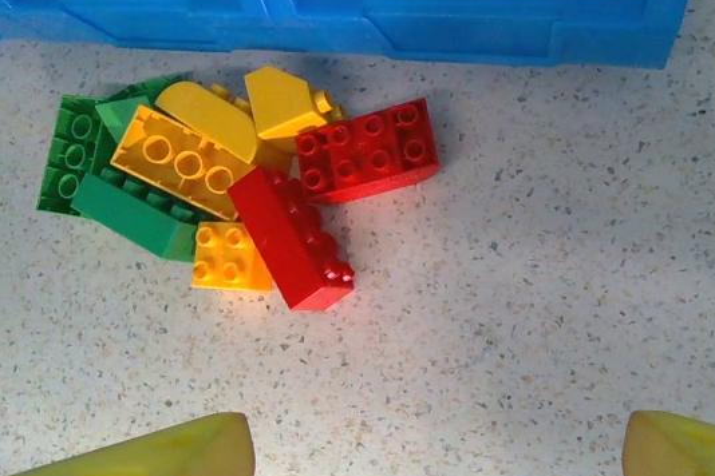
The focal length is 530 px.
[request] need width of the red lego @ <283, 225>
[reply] 3.2 centimeters
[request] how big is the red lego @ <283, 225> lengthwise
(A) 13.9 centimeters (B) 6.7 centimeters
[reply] B
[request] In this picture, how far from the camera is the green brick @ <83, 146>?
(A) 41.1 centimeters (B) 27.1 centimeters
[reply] B
